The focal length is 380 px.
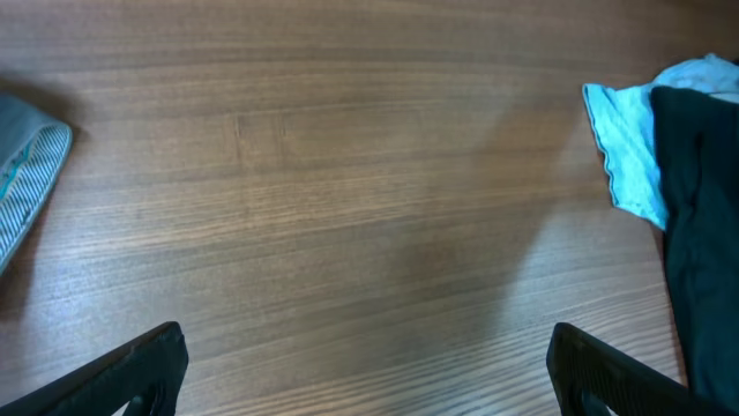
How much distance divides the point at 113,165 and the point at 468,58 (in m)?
0.340

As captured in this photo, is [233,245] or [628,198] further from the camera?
[628,198]

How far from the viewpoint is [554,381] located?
93mm

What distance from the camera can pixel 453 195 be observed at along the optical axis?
1.188 ft

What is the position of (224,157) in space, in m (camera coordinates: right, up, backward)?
(-0.116, 0.041, -0.297)

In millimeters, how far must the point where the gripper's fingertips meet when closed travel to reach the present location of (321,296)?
218

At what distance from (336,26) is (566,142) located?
0.282 meters

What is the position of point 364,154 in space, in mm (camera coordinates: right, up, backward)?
(-6, 49, -338)

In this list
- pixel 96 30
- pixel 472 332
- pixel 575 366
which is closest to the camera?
pixel 575 366

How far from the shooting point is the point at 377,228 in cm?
33.1

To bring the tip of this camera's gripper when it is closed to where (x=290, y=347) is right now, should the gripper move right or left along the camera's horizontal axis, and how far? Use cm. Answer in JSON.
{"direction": "left", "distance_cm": 6.2}

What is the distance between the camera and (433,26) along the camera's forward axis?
0.386m

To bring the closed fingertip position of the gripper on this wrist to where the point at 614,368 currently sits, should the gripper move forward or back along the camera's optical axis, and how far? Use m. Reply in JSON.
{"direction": "back", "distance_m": 0.025}

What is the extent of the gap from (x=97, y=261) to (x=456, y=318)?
0.289 metres

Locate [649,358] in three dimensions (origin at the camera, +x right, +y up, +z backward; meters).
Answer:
(0.314, -0.168, -0.417)

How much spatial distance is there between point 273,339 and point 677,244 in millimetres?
470

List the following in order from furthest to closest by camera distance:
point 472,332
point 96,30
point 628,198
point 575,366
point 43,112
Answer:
point 628,198, point 472,332, point 96,30, point 43,112, point 575,366

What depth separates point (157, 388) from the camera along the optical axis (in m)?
0.083

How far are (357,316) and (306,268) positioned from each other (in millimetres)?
59

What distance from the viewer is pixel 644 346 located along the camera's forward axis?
418 millimetres

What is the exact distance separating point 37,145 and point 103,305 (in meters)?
0.118

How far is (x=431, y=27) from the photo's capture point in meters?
0.384

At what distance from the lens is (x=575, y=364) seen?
0.273 ft

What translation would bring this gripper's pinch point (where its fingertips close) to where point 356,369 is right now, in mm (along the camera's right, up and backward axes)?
(-11, -97, -211)

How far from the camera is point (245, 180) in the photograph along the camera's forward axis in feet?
0.984

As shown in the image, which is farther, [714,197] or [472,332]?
[714,197]

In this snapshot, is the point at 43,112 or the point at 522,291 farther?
the point at 522,291
